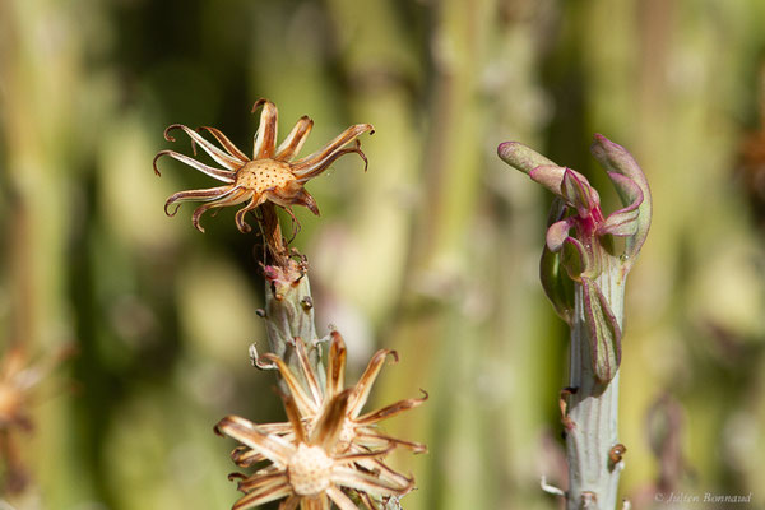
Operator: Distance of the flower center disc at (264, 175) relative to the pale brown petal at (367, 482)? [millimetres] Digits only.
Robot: 28
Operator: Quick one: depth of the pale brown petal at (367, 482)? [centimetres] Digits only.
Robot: 8.7
